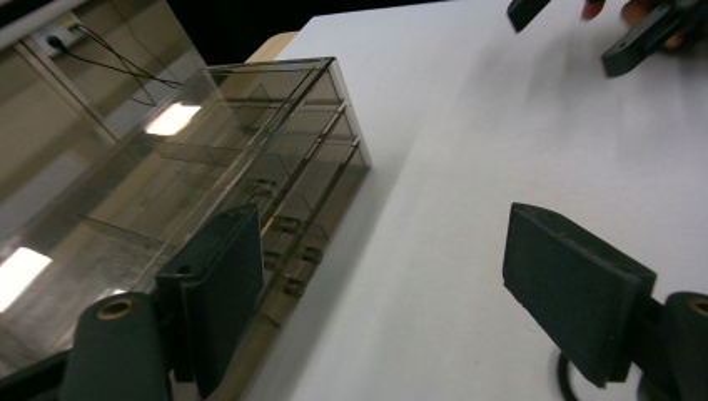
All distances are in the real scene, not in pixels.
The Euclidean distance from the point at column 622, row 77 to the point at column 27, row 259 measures 45.1 centimeters.
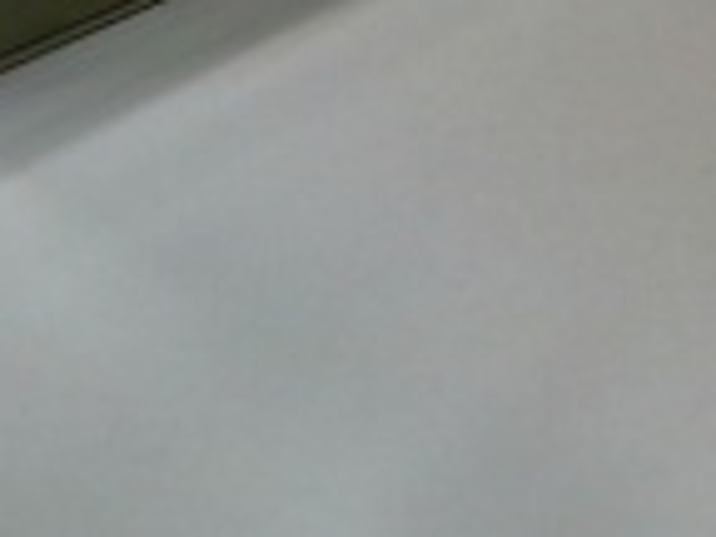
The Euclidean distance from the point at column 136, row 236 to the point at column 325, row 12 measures 8.9 centimeters.
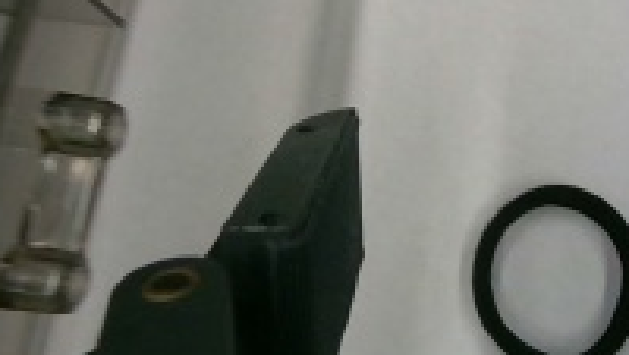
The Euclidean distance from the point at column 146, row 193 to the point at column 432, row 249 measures 8.2 centimeters.
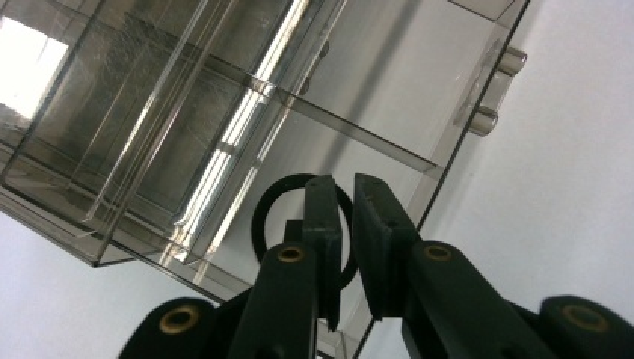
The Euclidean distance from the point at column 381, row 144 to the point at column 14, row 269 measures 25.3 centimeters.
